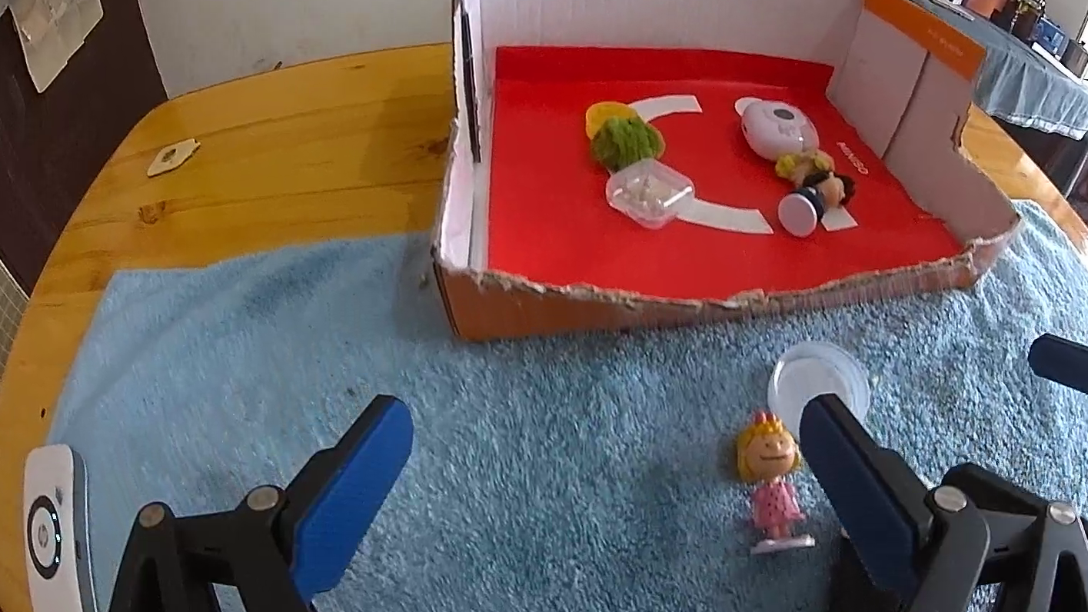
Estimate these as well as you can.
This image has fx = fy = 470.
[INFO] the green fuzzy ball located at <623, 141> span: 3.6cm
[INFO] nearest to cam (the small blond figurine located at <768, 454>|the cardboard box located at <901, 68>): The small blond figurine
